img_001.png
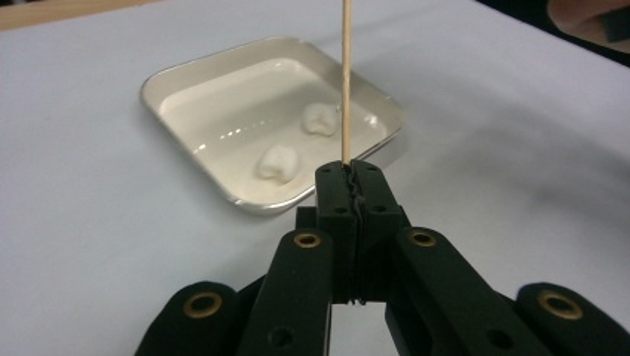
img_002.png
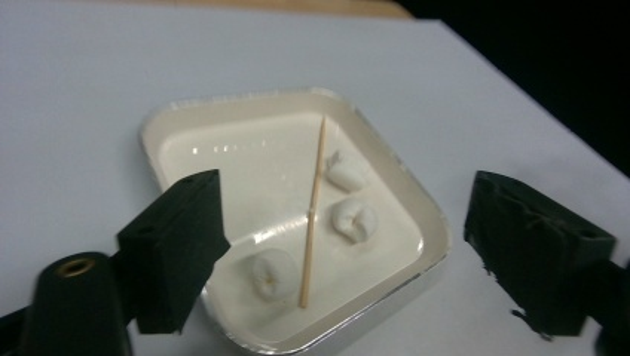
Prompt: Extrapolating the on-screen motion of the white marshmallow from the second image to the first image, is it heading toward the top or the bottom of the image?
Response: the top

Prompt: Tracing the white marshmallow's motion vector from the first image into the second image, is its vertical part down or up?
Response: down

